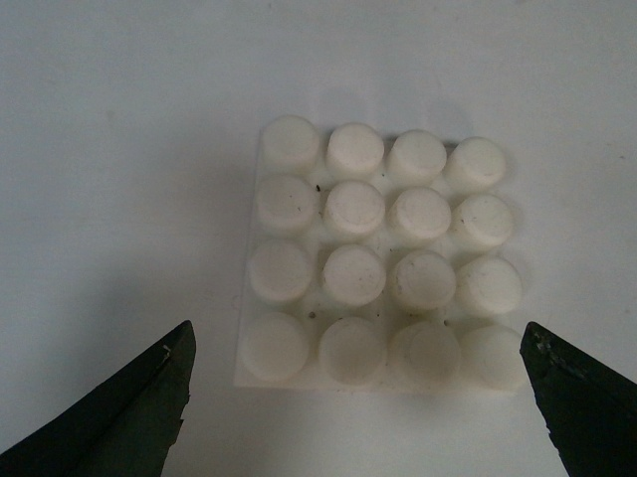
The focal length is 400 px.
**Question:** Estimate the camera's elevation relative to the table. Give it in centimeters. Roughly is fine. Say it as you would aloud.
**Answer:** Eighteen centimetres

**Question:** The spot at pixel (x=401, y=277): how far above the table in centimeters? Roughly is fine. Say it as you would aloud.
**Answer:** Two centimetres

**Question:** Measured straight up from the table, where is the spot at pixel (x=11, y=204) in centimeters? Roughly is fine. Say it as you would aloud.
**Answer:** Zero centimetres

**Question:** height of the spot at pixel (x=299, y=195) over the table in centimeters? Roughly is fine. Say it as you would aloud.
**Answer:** Two centimetres

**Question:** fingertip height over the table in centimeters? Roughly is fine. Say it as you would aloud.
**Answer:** Eight centimetres

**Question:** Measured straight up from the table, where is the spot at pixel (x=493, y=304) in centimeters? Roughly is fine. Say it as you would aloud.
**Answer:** Two centimetres

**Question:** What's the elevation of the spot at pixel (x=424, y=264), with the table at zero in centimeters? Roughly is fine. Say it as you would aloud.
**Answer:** Two centimetres

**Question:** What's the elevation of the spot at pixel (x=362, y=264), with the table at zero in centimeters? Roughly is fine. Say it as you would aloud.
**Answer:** Two centimetres

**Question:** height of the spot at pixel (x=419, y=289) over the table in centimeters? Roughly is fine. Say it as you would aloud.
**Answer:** Two centimetres

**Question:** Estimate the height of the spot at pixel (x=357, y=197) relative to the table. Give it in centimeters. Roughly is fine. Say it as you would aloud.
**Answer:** Two centimetres

